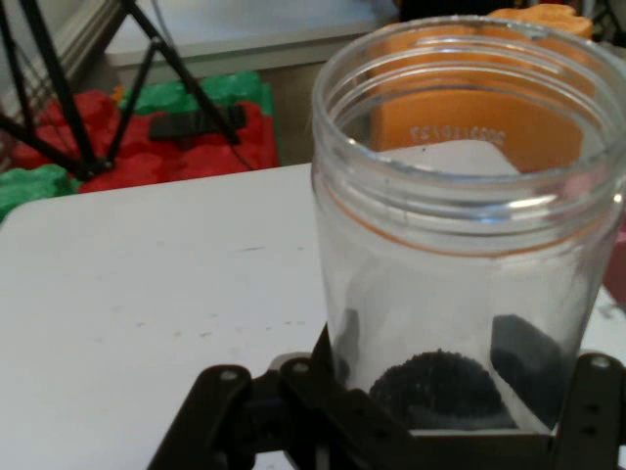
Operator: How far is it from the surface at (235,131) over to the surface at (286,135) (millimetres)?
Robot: Just about 1164 millimetres.
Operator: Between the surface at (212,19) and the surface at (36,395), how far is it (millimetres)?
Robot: About 1009 millimetres.
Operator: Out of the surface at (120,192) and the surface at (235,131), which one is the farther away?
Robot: Farther: the surface at (235,131)
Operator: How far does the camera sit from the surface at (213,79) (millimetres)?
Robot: Depth: 1134 millimetres.
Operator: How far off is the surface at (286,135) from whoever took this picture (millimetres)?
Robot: About 2075 millimetres.
